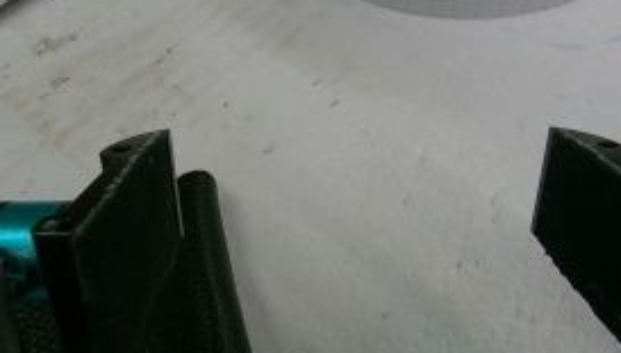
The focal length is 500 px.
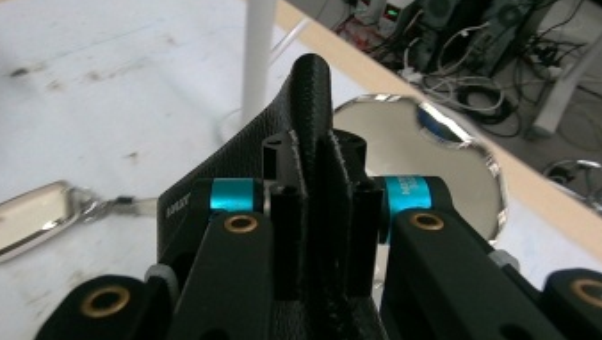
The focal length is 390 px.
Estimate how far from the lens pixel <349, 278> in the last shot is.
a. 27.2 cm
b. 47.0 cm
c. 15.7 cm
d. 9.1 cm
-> d.
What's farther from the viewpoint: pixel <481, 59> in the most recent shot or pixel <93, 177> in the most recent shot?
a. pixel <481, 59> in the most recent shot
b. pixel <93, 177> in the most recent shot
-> a.
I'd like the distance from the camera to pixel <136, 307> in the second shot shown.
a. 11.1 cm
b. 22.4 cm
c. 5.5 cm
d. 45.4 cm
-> c.
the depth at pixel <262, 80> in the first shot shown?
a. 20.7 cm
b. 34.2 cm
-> a.
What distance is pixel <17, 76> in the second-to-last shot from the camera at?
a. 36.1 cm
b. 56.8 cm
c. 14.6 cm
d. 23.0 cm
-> d.
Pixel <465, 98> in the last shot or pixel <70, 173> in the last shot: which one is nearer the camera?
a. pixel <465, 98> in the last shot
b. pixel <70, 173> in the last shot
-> b.
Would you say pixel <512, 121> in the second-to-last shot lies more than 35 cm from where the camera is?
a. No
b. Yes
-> a.
